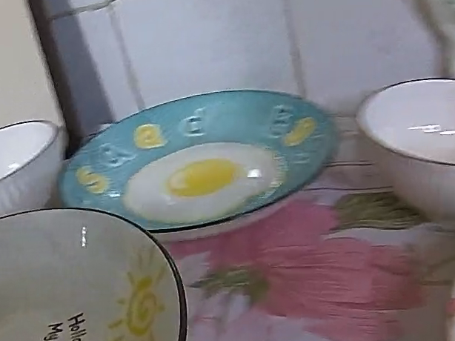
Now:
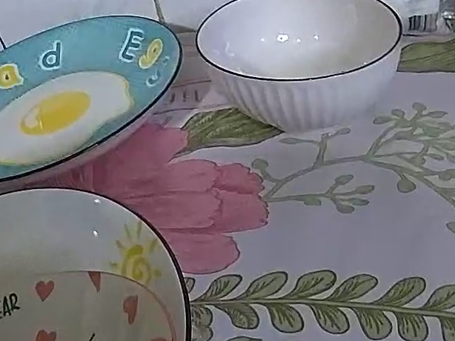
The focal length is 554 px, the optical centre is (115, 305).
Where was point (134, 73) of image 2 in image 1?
[281, 149]
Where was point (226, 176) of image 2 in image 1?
[380, 257]
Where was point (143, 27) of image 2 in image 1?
[291, 104]
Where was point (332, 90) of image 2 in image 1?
out of view
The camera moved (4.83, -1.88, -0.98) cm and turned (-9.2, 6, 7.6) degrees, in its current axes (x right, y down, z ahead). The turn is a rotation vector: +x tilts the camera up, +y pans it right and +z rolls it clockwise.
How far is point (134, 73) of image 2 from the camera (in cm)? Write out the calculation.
Match in image 1: (281, 149)
Lens distortion: too large to triangulate
Depth ~ 37.8 cm
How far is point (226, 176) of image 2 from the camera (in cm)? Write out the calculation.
Match in image 1: (380, 257)
Lens distortion: too large to triangulate
Depth ~ 29.7 cm
